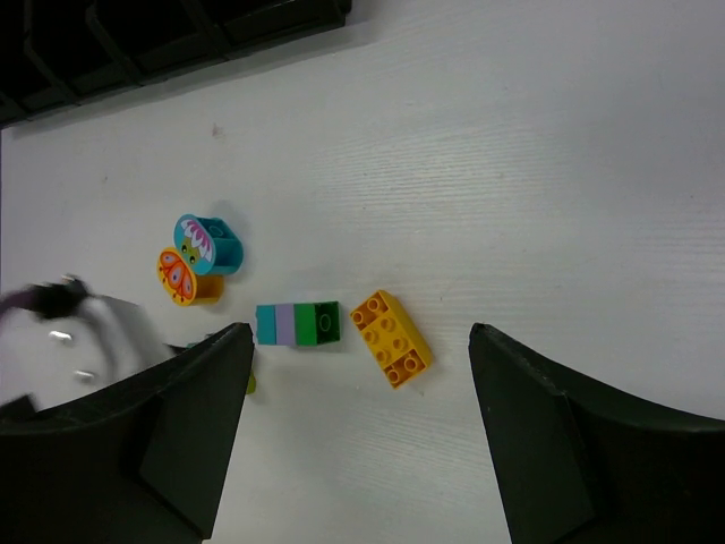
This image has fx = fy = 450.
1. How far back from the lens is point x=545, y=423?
That's 8.6 cm.
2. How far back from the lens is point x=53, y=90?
That's 50.1 cm.
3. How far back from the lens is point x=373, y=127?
That's 33.4 cm.
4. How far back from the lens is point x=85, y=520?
That's 6.6 cm.
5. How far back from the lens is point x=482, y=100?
That's 29.2 cm.
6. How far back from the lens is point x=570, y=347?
That's 26.3 cm.
